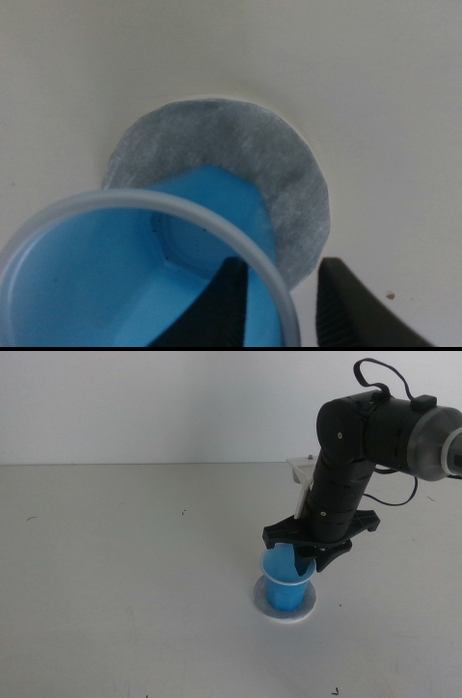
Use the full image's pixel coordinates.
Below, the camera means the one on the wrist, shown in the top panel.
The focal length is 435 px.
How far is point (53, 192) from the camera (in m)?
0.184
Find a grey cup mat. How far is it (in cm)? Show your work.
Position in the image: (239, 145)
Endpoints: (136, 121), (330, 226)
Size in the image = sqrt((330 - 136)^2 + (226 - 121)^2) = 221 px
Real size ≈ 8.8 cm
Depth = focal length * real size / size in the image = 435 * 8.8 / 221 = 17.3 cm
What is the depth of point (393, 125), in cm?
16.7
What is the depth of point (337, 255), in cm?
18.0
